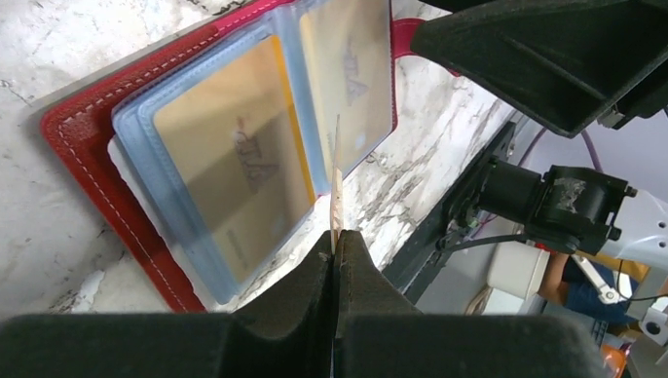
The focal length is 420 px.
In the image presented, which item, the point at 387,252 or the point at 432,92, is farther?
the point at 387,252

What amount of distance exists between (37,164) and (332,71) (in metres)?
0.109

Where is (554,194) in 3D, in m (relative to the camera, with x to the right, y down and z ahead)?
(0.228, 0.005, 0.420)

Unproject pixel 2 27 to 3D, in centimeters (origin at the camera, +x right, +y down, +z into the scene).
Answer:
(-7.2, -3.5, 9.6)

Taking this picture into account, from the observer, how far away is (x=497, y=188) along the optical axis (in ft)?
1.512

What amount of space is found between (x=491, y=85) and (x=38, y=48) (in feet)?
0.514

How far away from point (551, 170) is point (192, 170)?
423 mm

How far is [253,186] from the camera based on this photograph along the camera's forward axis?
16.2cm

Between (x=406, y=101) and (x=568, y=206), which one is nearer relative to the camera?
(x=406, y=101)

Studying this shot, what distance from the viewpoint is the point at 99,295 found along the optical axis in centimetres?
14.0

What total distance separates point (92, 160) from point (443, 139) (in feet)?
0.941

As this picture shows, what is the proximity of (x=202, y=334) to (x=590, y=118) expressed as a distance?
0.182m

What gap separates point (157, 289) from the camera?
0.496 ft

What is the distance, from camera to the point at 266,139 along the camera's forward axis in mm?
159

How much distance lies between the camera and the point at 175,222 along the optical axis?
0.453ft

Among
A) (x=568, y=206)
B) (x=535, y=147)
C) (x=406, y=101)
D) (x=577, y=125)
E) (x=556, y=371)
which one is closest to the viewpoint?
(x=556, y=371)

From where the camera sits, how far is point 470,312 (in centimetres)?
78.7

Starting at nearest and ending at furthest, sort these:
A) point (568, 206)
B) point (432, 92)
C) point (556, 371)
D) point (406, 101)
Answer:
point (556, 371) → point (406, 101) → point (432, 92) → point (568, 206)

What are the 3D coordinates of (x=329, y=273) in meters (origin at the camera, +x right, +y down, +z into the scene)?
(-0.001, 0.021, 0.104)

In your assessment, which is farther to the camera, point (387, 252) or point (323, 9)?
point (387, 252)

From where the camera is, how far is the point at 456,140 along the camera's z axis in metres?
0.384

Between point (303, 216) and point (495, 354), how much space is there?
6.66 inches

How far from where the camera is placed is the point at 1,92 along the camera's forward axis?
10.0 cm
